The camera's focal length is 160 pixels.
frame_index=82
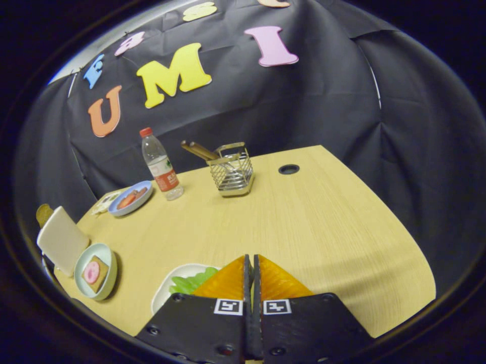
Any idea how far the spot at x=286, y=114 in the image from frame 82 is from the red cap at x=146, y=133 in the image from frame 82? Around 52.3cm.
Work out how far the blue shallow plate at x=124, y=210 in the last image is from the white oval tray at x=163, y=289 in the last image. Around 37.8cm.
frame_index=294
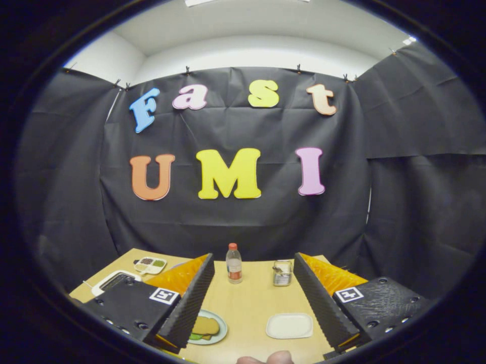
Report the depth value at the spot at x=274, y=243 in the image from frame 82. Around 21.4cm.
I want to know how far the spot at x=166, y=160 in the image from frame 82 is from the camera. Around 40.7cm.
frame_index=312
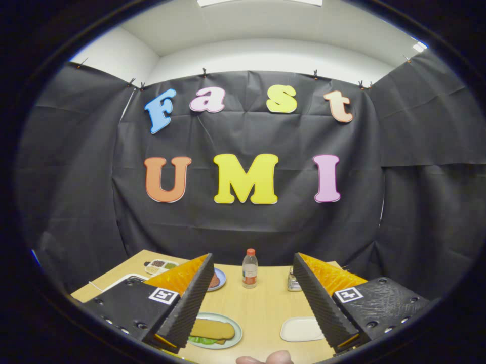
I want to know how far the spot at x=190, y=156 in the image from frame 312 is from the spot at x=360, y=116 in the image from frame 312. Around 117.2cm.
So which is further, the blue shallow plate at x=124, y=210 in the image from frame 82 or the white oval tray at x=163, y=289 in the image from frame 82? The blue shallow plate.
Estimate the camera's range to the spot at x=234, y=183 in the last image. Around 92.0cm.
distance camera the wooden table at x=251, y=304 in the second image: Around 42.7cm.
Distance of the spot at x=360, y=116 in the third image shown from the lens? Around 81.2cm.
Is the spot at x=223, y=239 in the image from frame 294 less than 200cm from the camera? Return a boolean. True
